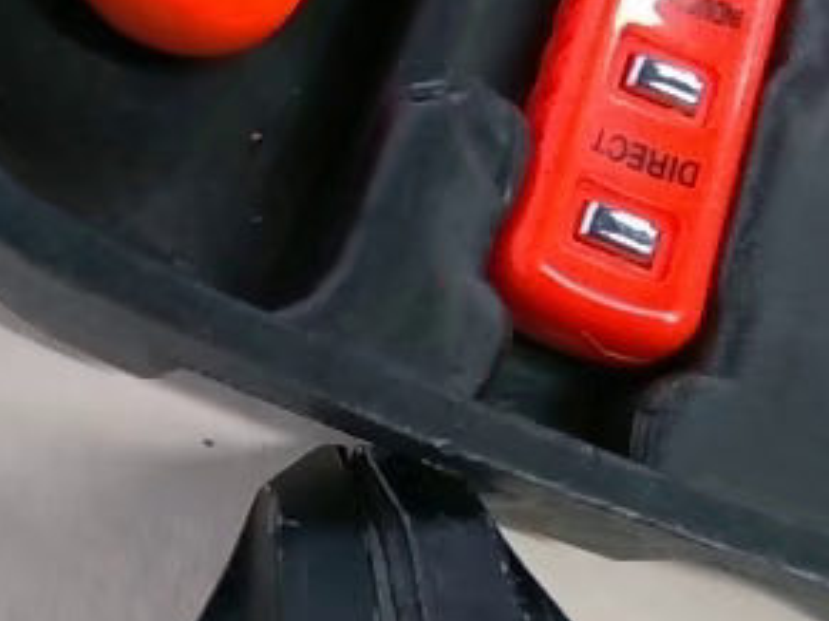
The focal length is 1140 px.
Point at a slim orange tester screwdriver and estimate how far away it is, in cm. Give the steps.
Pixel: (670, 55)
Edge pixels: (556, 10), (768, 65)
Span in the image = √((768 − 556)² + (65 − 10)²) = 219 px
True span ≈ 2.1 cm
Distance from the camera = focal length × true span / span in the image = 1140 × 2.1 / 219 = 10.9 cm
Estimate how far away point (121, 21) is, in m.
0.102
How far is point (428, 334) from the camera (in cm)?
9.3
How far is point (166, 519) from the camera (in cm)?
10.5
